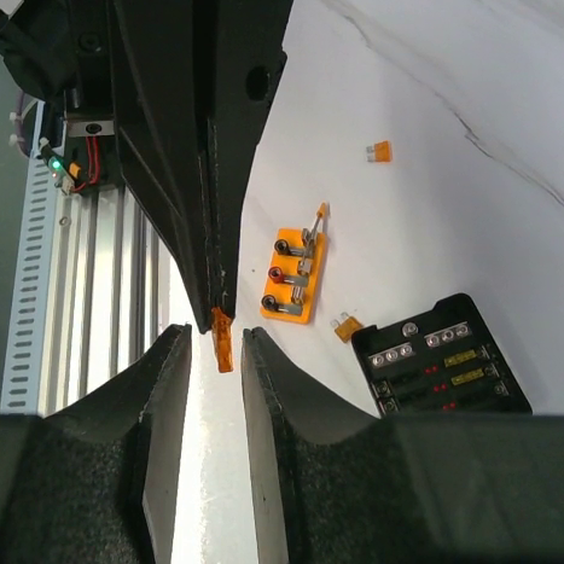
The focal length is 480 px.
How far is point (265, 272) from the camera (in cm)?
40.3
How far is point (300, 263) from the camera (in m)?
0.37
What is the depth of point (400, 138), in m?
0.41
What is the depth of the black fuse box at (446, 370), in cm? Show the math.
Actual span: about 8.5 cm
Endpoints: (374, 397), (499, 351)
Span in pixels = sqrt((499 - 374)^2 + (397 - 351)^2) = 133 px
Distance = focal length * actual span / span in pixels = 480 * 8.5 / 133 = 30.7 cm
